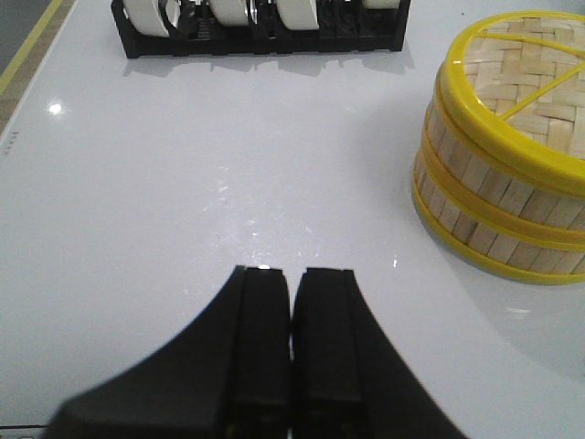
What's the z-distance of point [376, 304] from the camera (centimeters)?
39.8 cm
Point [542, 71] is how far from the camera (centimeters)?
35.2 cm
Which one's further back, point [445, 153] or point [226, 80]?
point [226, 80]
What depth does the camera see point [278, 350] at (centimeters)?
8.5 cm
